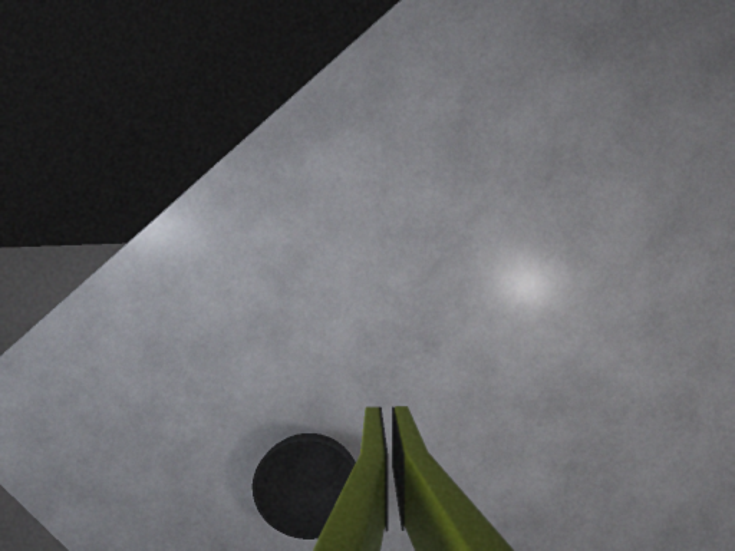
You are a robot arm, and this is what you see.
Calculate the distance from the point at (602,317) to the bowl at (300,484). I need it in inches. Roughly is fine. 14 in
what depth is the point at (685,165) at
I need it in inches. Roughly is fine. 13 in
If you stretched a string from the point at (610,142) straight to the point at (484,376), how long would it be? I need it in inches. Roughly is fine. 10 in
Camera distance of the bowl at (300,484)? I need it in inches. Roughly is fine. 14 in
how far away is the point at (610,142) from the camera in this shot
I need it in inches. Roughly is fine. 13 in
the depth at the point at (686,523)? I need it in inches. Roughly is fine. 14 in
